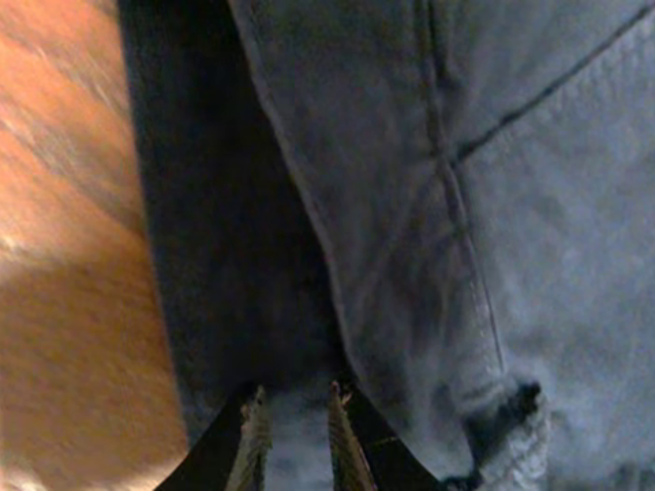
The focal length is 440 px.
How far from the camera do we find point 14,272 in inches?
2.91

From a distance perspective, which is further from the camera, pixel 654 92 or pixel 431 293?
pixel 654 92

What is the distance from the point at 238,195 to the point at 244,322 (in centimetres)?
2.5

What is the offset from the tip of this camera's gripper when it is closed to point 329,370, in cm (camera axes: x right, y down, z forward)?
(0.8, -0.7, 0.1)

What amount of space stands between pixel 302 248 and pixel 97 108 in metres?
0.04

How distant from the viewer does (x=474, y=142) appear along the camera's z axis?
10.5 centimetres

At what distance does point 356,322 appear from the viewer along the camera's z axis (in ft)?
0.32

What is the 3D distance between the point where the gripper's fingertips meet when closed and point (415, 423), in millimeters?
37

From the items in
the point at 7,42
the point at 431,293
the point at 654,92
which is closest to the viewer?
the point at 7,42

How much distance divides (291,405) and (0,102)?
7.9 cm

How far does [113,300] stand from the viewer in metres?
0.08

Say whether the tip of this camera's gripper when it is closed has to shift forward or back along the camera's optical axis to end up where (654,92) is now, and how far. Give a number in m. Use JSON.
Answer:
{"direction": "forward", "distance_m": 0.038}

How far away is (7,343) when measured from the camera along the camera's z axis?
0.07m

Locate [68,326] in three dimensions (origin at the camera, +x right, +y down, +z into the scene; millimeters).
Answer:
(-48, 15, 78)

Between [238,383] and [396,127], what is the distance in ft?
0.20

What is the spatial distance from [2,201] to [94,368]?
3.4 cm

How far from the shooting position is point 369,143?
9.2 cm

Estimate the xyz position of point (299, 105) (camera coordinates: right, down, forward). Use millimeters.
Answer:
(-5, -26, 83)

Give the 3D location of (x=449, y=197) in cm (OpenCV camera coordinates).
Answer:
(2.8, -1.1, 10.4)

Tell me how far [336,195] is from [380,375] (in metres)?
0.04

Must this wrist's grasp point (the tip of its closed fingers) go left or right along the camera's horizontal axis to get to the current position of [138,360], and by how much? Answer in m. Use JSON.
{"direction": "left", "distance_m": 0.029}

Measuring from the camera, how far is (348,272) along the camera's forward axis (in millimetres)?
94

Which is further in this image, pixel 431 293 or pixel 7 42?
pixel 431 293

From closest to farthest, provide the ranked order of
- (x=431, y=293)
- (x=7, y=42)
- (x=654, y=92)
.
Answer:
1. (x=7, y=42)
2. (x=431, y=293)
3. (x=654, y=92)

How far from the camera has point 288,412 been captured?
0.304 ft

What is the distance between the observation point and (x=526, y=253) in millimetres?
120

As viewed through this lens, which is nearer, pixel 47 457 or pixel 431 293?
pixel 47 457
